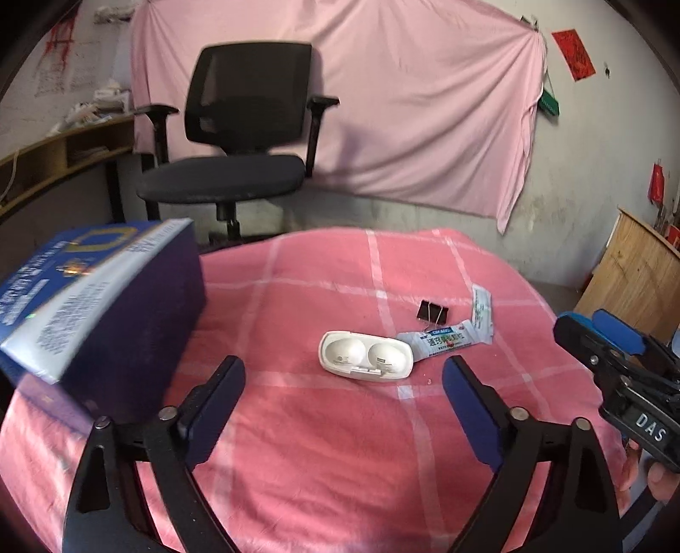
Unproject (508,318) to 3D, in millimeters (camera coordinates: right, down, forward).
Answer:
(166, 31, 220)

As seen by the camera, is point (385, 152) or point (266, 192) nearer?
point (266, 192)

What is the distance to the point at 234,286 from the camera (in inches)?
8.46

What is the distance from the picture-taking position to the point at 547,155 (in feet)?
3.067

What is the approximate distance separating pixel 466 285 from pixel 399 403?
168mm

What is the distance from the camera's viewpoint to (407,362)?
0.154 meters

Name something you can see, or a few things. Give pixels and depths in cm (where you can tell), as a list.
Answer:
- blue-white wrapper (446, 340): 18.5 cm
- black office chair (238, 141): 83.8 cm
- black binder clip (432, 313): 21.0 cm
- blue box (98, 294)
- white empty plastic blister tray (366, 354): 15.7 cm
- pink checked cloth (323, 447): 11.3 cm

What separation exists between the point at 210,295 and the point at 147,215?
1.303m

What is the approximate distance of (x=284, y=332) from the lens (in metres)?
0.175

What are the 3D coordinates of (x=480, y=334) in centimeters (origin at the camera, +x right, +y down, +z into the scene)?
(11.9, 4.0, 19.8)

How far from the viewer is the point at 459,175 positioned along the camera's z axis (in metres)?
1.018

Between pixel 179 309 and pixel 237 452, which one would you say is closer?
pixel 237 452

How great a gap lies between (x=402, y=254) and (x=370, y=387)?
0.168m

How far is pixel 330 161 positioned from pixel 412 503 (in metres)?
1.084

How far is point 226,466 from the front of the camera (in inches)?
3.81

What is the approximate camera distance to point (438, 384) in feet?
0.496

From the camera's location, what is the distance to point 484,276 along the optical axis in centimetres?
27.1

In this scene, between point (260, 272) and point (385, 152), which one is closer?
point (260, 272)
